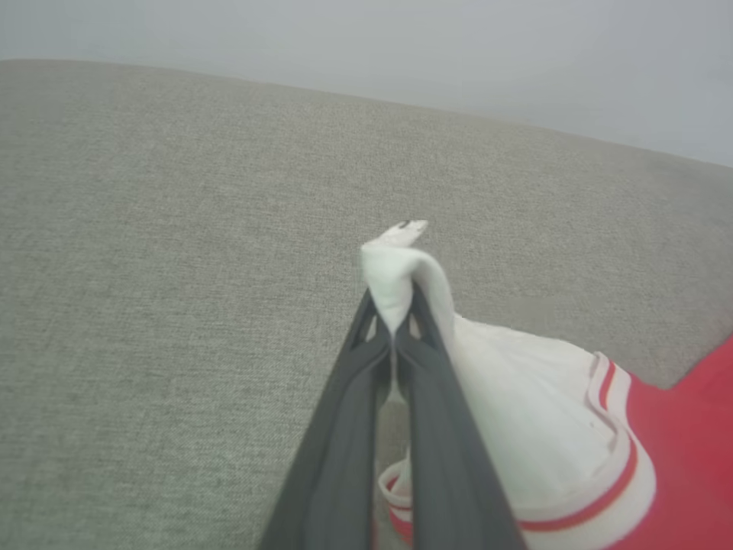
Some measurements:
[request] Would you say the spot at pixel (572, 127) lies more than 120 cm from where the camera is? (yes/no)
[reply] No.
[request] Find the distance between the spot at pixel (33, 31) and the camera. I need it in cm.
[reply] 52.5 cm.
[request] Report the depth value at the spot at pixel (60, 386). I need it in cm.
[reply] 16.3 cm.
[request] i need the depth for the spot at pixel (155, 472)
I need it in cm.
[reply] 14.8 cm.
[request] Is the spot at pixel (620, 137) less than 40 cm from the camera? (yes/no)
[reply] No.
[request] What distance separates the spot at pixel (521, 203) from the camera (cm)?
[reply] 27.6 cm.
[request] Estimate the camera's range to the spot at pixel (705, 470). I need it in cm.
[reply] 15.7 cm.
